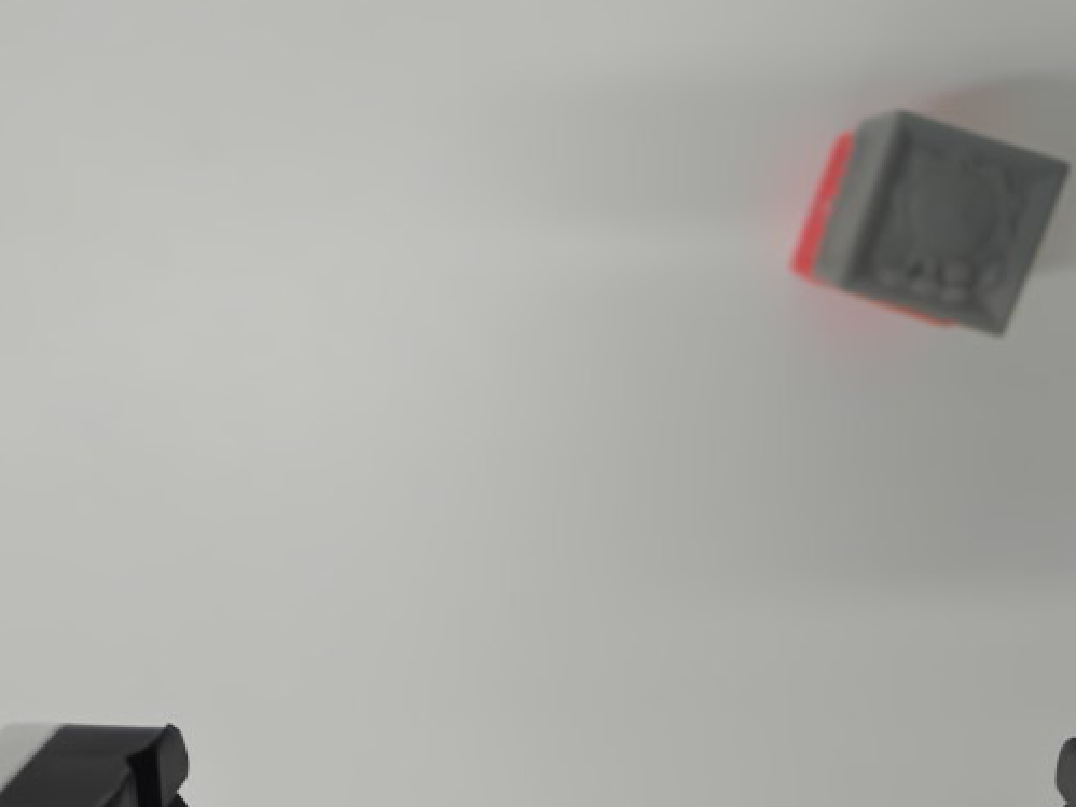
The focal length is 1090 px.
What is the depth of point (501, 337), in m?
0.444
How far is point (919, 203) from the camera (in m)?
0.329
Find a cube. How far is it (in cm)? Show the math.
Location: (932, 212)
Endpoints: (901, 307), (959, 128)
Size in pixels = sqrt((959 - 901)^2 + (307 - 128)^2) = 188 px
Physical size ≈ 5.4 cm
Depth = focal length * physical size / size in pixels = 1090 * 5.4 / 188 = 31.3 cm
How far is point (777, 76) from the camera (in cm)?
42.0
